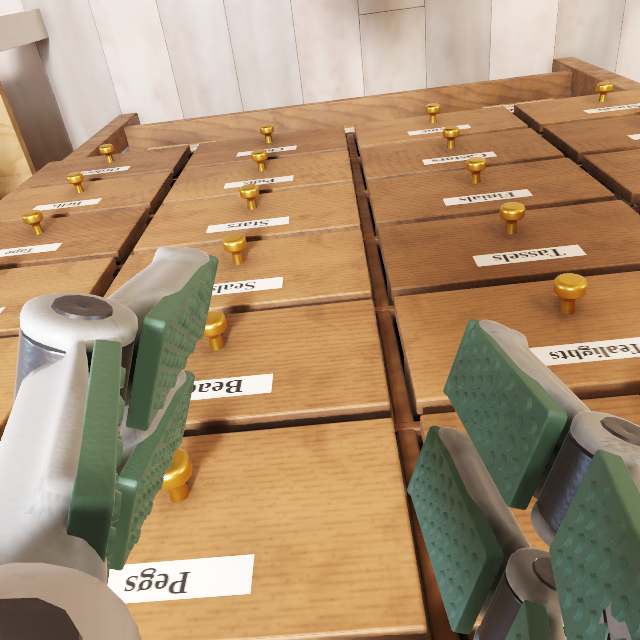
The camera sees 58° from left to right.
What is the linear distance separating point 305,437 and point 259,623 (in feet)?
0.36

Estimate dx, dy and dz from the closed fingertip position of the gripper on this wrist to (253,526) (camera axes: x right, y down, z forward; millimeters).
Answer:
(-34, 83, 159)

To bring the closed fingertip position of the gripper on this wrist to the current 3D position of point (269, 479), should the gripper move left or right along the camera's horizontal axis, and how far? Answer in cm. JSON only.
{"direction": "left", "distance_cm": 2.8}

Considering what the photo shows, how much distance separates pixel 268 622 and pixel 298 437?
0.362ft

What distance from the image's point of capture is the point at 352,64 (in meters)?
1.27

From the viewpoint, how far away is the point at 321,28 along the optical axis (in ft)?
4.05

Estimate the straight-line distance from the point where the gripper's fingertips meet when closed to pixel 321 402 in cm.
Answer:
23.5

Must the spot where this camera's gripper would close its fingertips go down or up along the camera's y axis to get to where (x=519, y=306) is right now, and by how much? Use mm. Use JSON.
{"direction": "up", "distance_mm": 31}

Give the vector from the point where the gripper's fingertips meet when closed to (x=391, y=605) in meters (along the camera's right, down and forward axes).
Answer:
(0.030, 0.101, 0.116)

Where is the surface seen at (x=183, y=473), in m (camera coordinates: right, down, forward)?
(-0.070, 0.078, 0.293)

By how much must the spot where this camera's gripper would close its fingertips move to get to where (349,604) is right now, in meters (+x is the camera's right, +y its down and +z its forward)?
(0.012, 0.102, 0.119)

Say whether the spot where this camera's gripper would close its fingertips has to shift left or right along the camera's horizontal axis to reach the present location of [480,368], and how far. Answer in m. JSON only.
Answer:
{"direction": "right", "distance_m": 0.035}

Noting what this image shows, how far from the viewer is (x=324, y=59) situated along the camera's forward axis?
4.160 feet

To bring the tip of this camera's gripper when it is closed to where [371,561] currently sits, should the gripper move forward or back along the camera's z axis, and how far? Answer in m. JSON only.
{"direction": "forward", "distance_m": 0.135}

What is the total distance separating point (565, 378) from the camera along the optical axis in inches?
13.85

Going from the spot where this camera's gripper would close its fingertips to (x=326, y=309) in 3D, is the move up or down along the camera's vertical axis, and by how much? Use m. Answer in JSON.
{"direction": "up", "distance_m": 0.029}

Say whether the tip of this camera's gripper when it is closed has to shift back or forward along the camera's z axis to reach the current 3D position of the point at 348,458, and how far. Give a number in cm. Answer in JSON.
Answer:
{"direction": "forward", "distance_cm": 19.0}

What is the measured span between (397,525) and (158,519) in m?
0.12

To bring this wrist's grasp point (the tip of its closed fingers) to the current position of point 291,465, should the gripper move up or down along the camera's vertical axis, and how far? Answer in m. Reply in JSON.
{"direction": "down", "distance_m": 0.060}

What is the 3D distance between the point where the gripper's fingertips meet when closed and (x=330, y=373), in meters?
0.26
